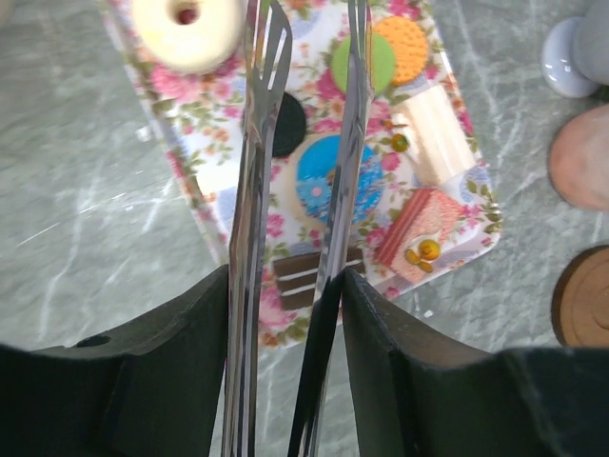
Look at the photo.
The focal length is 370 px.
<question>Need to know the nearer one: the point at (310,225) or the point at (393,426). Reply in plain English.</question>
<answer>I'd say the point at (393,426).</answer>
<question>Depth to the point at (113,248), please. Measure in cm. Reply in plain English.</question>
<answer>It's roughly 26.3 cm from the lens.</answer>
<question>Compute the depth of the point at (29,126) in camera coordinates. Measure in cm. Reply in plain English.</question>
<answer>24.8 cm.</answer>
<question>How far would I have to move to get from the point at (310,225) to the point at (113,248) in a straight line? Measure in cm. Reply in plain English.</question>
<answer>About 14.2 cm.</answer>
<question>What is the distance between the camera and the point at (36,342)? Measure in cm. Reply in plain English.</question>
<answer>Somewhere near 25.9 cm.</answer>
